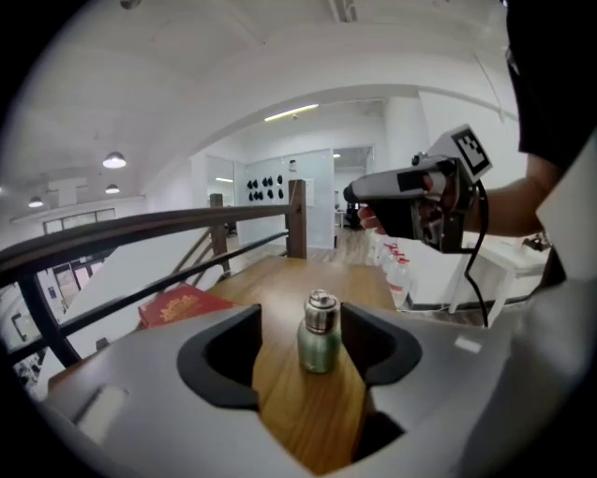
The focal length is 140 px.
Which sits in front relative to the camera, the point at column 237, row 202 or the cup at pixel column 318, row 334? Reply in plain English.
That's the cup at pixel column 318, row 334.
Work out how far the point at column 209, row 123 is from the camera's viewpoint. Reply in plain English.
Looks like 1.50 metres.
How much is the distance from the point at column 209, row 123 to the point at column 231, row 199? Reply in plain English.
Straight line: 2.22 metres.
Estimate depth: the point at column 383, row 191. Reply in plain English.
0.12 metres, roughly.
